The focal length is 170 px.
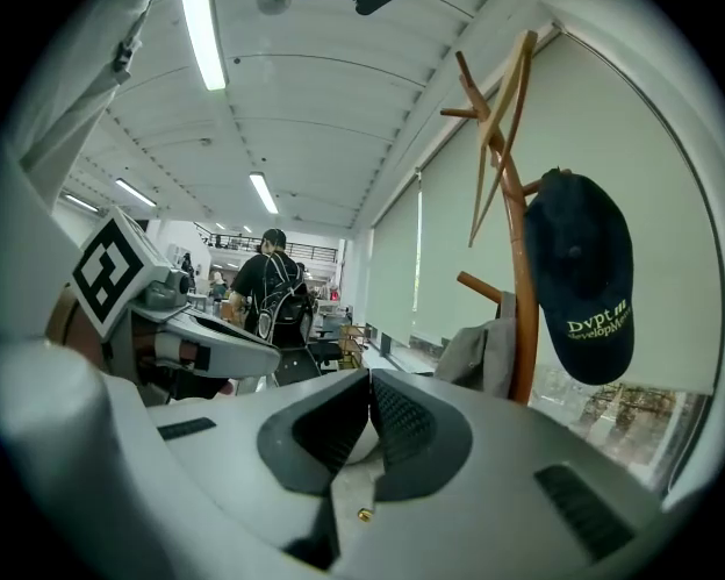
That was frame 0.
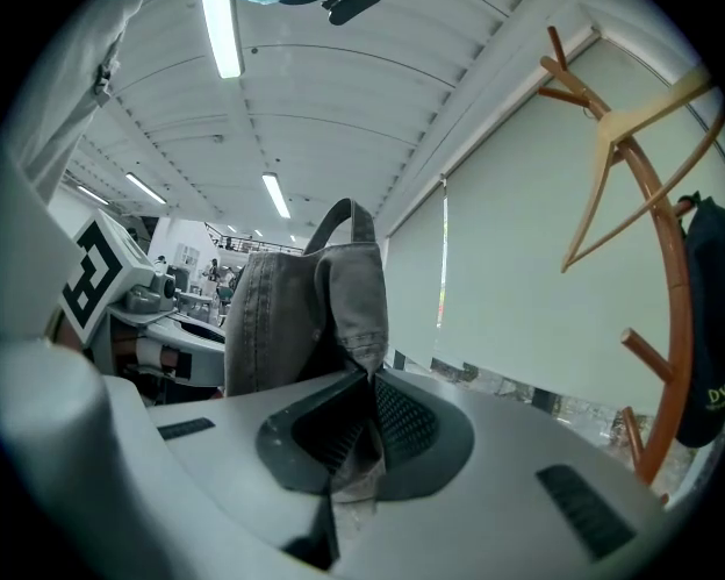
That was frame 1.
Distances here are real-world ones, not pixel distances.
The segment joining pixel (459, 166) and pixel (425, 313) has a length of 4.7 ft.
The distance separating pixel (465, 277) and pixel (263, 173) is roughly 8.4 ft.
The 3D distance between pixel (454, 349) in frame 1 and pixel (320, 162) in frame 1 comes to 8.5 ft.
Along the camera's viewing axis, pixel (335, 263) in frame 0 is 14.5 ft out.
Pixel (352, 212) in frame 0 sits 11.4 ft from the camera.
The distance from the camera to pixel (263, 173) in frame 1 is 6.0 ft.
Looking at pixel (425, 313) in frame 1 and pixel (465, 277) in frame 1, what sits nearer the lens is pixel (465, 277) in frame 1.
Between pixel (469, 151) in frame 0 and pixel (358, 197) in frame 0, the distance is 7.5 ft.
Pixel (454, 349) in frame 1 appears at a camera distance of 3.8 ft.
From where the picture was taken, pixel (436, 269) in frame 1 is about 5.1 ft away.
